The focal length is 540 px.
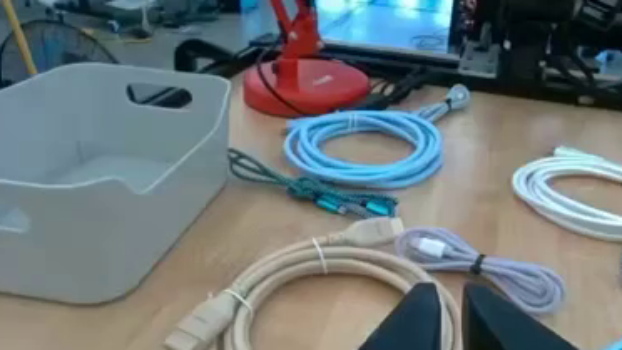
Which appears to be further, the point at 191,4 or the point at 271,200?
the point at 191,4

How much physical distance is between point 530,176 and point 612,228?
10.1 centimetres

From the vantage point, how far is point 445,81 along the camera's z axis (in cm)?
71.5

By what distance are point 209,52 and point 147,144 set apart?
10.76 inches

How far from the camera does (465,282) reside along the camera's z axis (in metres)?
0.34

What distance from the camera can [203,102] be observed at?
463mm

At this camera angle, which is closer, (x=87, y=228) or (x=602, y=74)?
(x=87, y=228)

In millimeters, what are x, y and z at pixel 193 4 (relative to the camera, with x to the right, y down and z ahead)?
(-937, -1389, 4712)

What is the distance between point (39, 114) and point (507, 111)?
478 mm

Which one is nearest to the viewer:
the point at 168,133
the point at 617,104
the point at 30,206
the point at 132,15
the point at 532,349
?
the point at 532,349

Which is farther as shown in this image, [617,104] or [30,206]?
[617,104]

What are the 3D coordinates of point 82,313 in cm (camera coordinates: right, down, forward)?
(-12.7, 7.9, 32.5)

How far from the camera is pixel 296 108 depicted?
59.6 centimetres

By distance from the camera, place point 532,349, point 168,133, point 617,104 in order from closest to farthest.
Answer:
1. point 532,349
2. point 168,133
3. point 617,104

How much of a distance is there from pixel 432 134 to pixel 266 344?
291 mm

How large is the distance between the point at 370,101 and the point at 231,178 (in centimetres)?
21.1

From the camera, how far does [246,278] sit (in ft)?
1.05

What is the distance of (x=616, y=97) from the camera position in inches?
25.52

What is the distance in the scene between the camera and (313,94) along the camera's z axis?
60.2 cm

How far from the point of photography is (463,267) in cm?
34.2

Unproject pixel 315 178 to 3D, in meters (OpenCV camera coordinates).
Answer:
(0.005, 0.003, 0.470)

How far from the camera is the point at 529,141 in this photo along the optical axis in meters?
0.55

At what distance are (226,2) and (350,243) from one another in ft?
16.57
